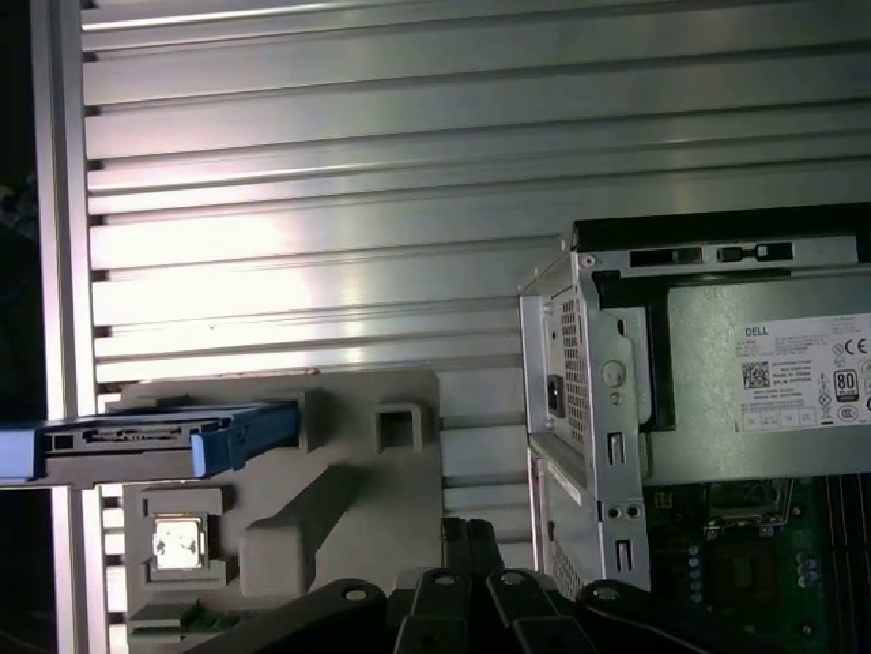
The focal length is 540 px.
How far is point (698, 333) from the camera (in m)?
0.206
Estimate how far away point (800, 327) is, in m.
0.206
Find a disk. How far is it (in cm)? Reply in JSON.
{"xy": [151, 442], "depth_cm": 21.6}
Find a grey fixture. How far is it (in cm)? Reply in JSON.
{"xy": [342, 492], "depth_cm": 34.1}
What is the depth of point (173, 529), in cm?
34.9
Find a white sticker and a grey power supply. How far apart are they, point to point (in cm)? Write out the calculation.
White sticker: pixel (803, 375), depth ≈ 20.5 cm
Grey power supply: pixel (762, 410), depth ≈ 20.5 cm
Offset across the image ≈ 2.1 cm
Depth offset = 20.5 - 20.5 = 0.0 cm
Straight-line distance = √(offset across the image² + depth offset²) = √(2.1² + 0.0²) = 2.1 cm
